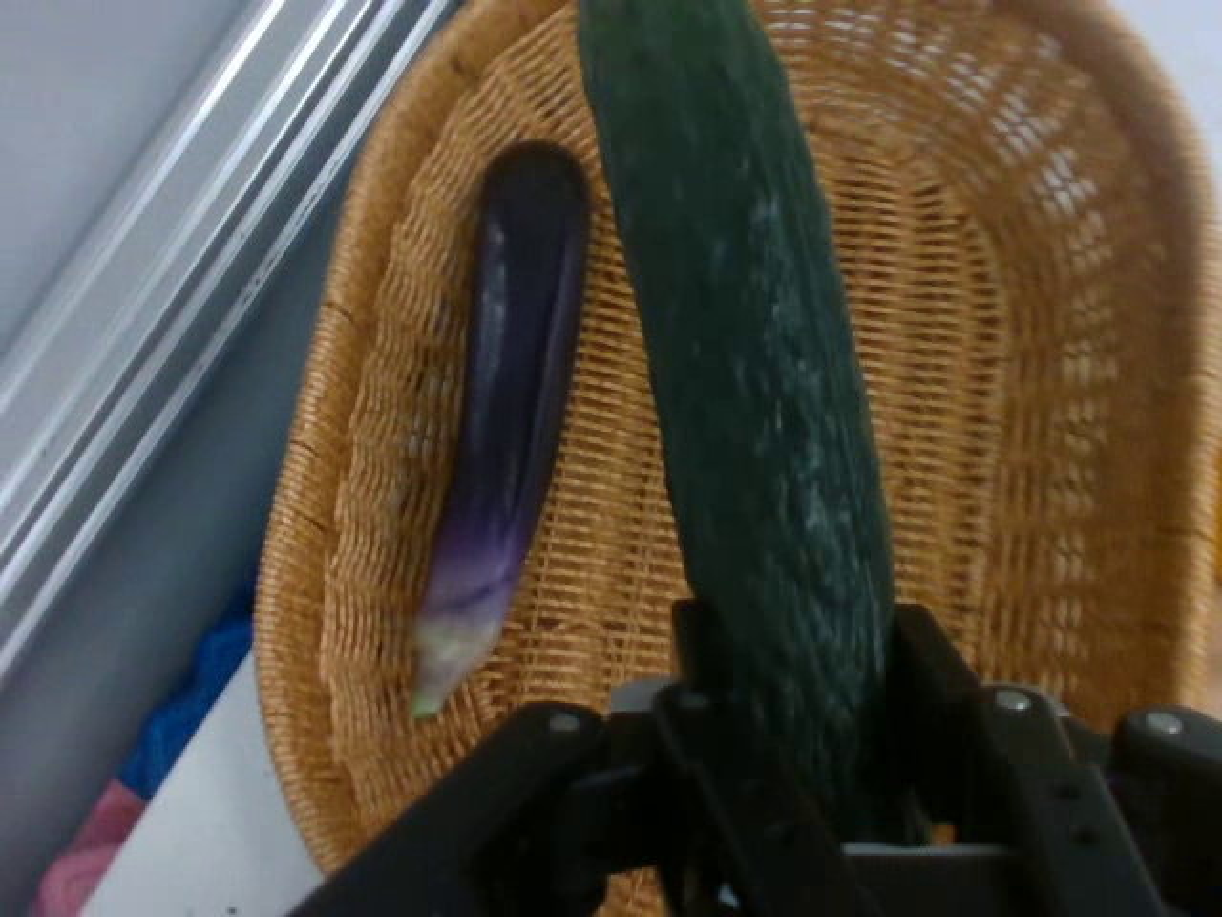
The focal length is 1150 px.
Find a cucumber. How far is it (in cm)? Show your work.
Position in the image: (722, 220)
Edges: (663, 437), (865, 395)
Apparent size = sqrt((865 - 663)^2 + (437 - 395)^2) = 206 px
True size: about 2.8 cm
Distance = focal length * true size / apparent size = 1150 * 2.8 / 206 = 15.6 cm
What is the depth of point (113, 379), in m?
0.450
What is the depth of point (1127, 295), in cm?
35.3
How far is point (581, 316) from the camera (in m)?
0.398
